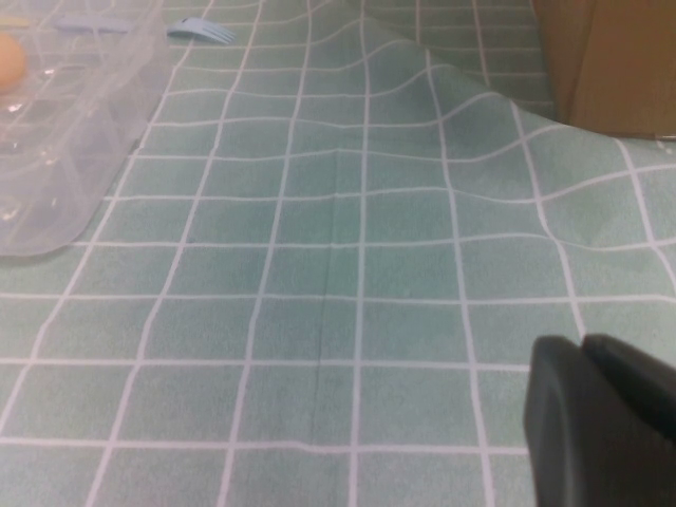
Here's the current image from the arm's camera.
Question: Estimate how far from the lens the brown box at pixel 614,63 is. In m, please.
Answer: around 0.353 m

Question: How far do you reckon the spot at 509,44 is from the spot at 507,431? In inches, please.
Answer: around 13.1 in

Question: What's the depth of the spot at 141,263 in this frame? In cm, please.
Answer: around 32.7 cm

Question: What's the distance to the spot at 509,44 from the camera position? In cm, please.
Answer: around 47.7 cm

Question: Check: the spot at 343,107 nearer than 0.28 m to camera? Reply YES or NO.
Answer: NO

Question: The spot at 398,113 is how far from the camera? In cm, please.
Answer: around 41.2 cm

